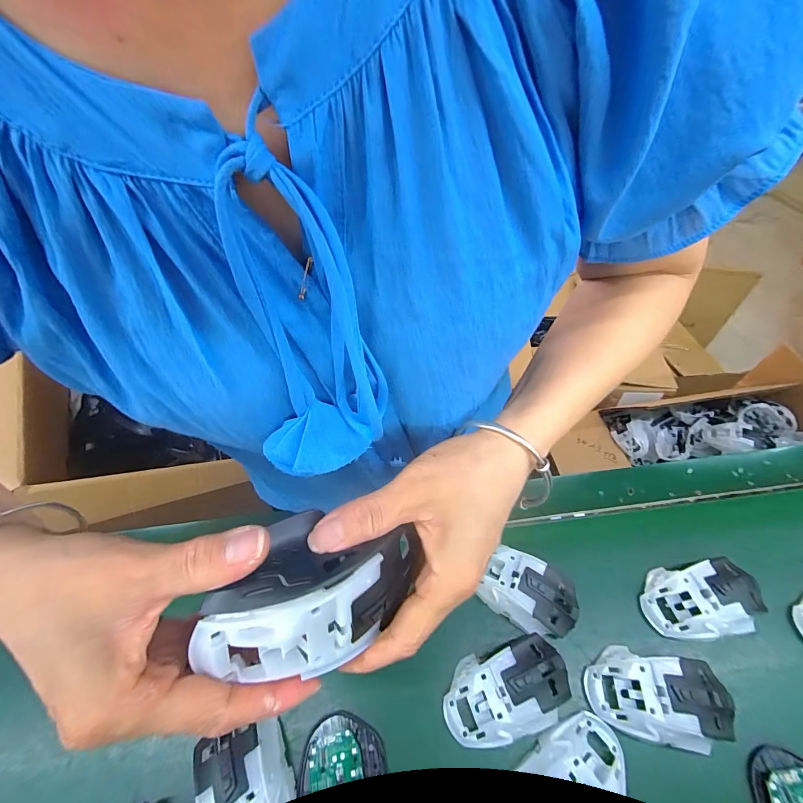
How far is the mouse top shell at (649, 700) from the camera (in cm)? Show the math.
Opposite edges: (581, 681), (735, 716)
True size ~ 13.8 cm
Apparent size = sqrt((735 - 581)**2 + (716 - 681)**2) = 158 px
Focal length ~ 360 px
Distance = focal length * true size / apparent size = 360 * 13.8 / 158 = 31.4 cm
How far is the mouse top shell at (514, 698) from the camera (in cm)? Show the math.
Opposite edges: (443, 717), (567, 671)
True size ~ 11.9 cm
Apparent size = sqrt((567 - 443)**2 + (717 - 671)**2) = 132 px
Distance = focal length * true size / apparent size = 360 * 11.9 / 132 = 32.5 cm
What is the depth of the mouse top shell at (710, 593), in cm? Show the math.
Opposite edges: (641, 610), (760, 589)
True size ~ 12.2 cm
Apparent size = sqrt((760 - 641)**2 + (610 - 589)**2) = 121 px
Distance = focal length * true size / apparent size = 360 * 12.2 / 121 = 36.3 cm
